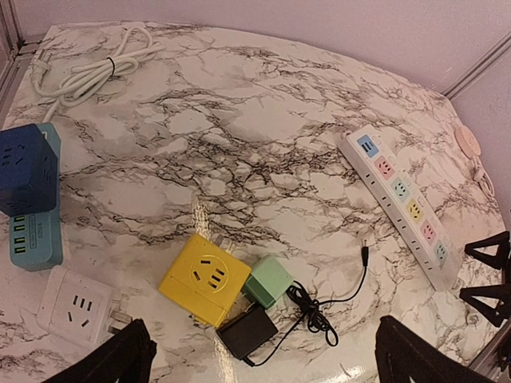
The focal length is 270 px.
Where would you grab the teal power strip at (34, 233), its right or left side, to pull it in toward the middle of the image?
Right.
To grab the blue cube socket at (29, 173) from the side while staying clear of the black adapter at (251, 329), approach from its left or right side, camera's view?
Left.
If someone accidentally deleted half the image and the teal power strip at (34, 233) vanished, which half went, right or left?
Left.
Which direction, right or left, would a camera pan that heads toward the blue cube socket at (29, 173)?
Left.
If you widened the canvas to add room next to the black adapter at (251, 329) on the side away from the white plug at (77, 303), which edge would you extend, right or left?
Right.
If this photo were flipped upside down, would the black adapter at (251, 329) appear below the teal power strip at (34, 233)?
No.
